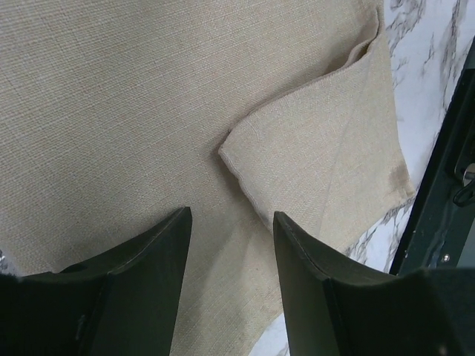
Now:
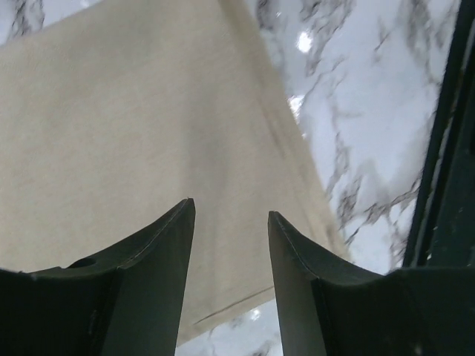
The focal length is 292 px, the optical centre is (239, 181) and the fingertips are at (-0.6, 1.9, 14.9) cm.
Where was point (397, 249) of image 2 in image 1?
[393, 248]
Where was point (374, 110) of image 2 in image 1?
[410, 118]
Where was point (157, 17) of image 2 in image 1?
out of view
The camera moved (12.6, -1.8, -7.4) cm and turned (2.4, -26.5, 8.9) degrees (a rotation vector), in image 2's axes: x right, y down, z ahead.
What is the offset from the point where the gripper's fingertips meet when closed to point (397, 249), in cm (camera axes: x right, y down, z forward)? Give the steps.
Match in image 1: (393, 248)
Lens distortion: small
With the camera's turn undone = (393, 248) rotated by (-2.4, 26.5, -8.9) degrees = (667, 248)
Disparity in x = 667 - 397 = 270 px
Pixels from centre = 667 - 239 = 428 px
Depth = (focal length × move right - pixels from centre × move ahead) / disparity = (292 × 12.6 - 428 × (-7.4)) / 270 = (3679.2 - (-3167.2)) / 270 = 6846.4 / 270 = 25.4 cm
Right of the camera ≈ 13.9 cm
Down from the camera ≈ 6.0 cm
Offset = (right, down, depth) - fingertips = (13.9, 6.0, 25.4) - (-0.6, 1.9, 14.9) = (14.5, 4.1, 10.5) cm
Between the fingers? no
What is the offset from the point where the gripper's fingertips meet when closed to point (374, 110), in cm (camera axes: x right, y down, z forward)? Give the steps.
Match in image 1: (410, 118)
Lens distortion: small
With the camera's turn undone = (410, 118) rotated by (-2.4, 26.5, -8.9) degrees = (657, 46)
Disparity in x = 657 - 374 = 283 px
Pixels from centre = 657 - 239 = 418 px
Depth = (focal length × move right - pixels from centre × move ahead) / disparity = (292 × 12.6 - 418 × (-7.4)) / 283 = (3679.2 - (-3093.2)) / 283 = 6772.4 / 283 = 23.9 cm
Right of the camera ≈ 11.2 cm
Down from the camera ≈ -5.9 cm
Offset = (right, down, depth) - fingertips = (11.2, -5.9, 23.9) - (-0.6, 1.9, 14.9) = (11.8, -7.8, 9.0) cm
Between the fingers? no
